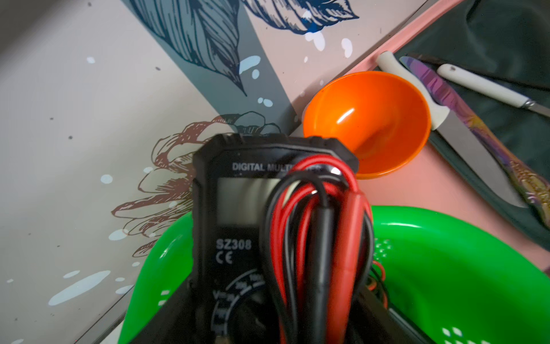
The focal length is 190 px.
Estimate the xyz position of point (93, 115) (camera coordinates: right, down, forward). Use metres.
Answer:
(-0.151, -0.042, 0.163)

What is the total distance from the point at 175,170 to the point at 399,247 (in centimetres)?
24.1

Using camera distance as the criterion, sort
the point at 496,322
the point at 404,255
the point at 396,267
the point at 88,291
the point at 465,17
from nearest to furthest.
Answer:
the point at 496,322, the point at 404,255, the point at 396,267, the point at 465,17, the point at 88,291

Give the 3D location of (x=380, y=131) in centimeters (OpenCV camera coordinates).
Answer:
(11.9, -3.8, 21.1)

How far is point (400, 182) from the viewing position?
0.675ft

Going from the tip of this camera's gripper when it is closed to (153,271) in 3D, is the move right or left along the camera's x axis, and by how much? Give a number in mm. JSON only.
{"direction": "left", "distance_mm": 100}

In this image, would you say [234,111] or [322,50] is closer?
[234,111]

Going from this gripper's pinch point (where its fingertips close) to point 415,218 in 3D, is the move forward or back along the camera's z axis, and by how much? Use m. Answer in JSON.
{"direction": "forward", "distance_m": 0.020}

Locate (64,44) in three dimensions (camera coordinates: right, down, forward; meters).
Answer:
(-0.143, -0.080, 0.132)

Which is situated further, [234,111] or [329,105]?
[234,111]

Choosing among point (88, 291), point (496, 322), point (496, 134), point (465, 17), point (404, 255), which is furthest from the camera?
point (88, 291)

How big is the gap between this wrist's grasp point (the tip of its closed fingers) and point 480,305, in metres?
0.123

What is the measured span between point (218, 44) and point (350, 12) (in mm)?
192

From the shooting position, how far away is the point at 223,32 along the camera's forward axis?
187 mm

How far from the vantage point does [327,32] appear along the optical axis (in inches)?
10.09

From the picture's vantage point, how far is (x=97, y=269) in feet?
0.835

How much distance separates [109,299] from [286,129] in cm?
36.6

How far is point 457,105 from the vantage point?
0.210 m

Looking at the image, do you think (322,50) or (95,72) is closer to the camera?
(95,72)

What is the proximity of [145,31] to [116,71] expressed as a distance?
38 millimetres

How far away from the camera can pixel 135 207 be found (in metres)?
0.237

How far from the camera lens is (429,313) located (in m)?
0.152

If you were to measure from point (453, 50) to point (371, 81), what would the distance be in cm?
12.7

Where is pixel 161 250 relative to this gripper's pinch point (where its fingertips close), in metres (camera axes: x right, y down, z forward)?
(-0.096, 0.017, 0.073)

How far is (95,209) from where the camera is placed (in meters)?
0.211

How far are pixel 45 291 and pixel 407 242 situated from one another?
1.257ft

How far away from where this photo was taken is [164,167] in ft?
0.756
